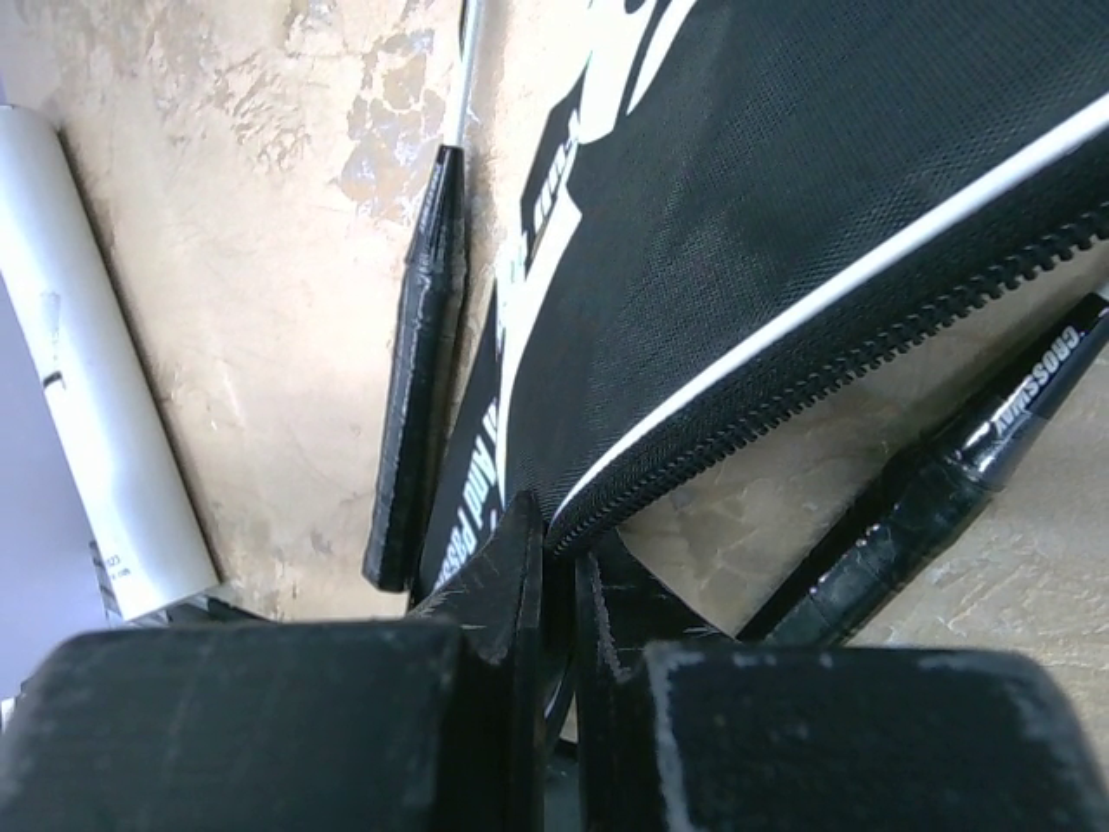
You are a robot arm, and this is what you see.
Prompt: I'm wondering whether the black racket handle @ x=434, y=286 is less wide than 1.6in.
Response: Yes

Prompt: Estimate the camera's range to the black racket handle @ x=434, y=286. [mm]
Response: About 275mm from the camera.

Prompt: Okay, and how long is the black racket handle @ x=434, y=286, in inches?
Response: Somewhere around 8.0in.

